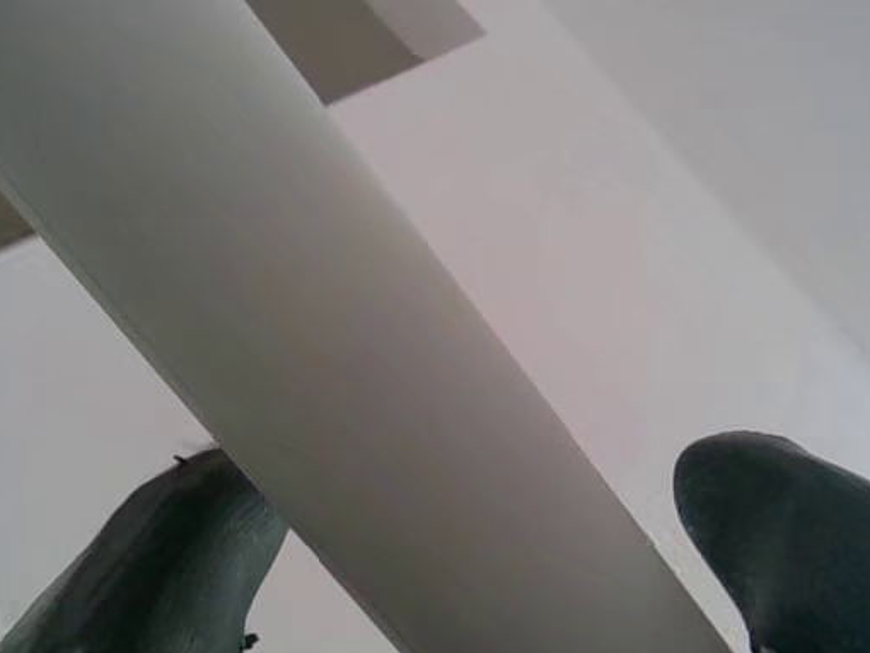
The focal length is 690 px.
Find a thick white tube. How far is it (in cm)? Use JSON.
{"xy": [149, 128], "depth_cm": 6.5}
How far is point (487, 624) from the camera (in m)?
0.069
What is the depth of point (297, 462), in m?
0.068
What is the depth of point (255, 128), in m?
0.067
